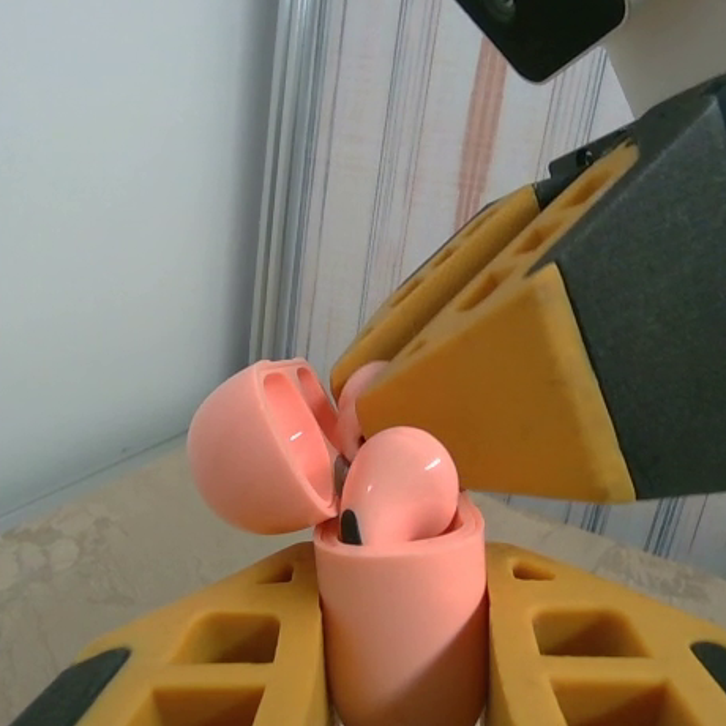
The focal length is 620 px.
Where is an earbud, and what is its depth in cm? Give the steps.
Position in the image: (400, 491)
Opposite edges: (344, 486), (458, 486)
Span in pixels = 458 - 344 = 114 px
Physical span ~ 1.4 cm
Distance = focal length * physical span / span in pixels = 620 * 1.4 / 114 = 7.6 cm
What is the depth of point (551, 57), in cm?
13.8
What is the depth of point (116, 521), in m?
0.564
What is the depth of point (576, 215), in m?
0.091
